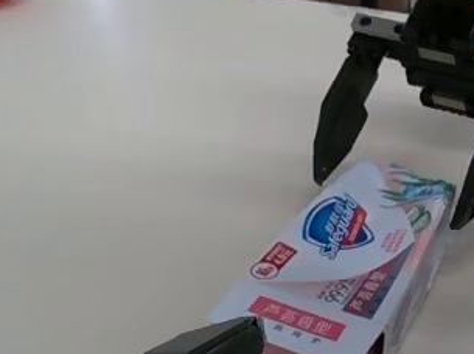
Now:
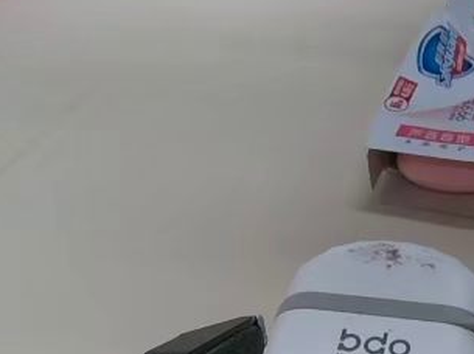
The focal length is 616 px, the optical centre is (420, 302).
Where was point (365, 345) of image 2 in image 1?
out of view
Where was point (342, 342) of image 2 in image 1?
out of view
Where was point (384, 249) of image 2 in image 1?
out of view
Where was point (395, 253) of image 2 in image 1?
out of view
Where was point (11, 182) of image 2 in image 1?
out of view
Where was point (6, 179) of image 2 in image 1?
out of view
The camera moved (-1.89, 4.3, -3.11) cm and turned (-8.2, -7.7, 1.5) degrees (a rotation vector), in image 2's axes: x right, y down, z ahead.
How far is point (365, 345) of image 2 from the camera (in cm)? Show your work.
Same point in image 1: out of view, so can't triangulate
Depth ~ 16.2 cm
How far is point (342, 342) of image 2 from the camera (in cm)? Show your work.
Same point in image 1: out of view, so can't triangulate
Depth ~ 16.3 cm
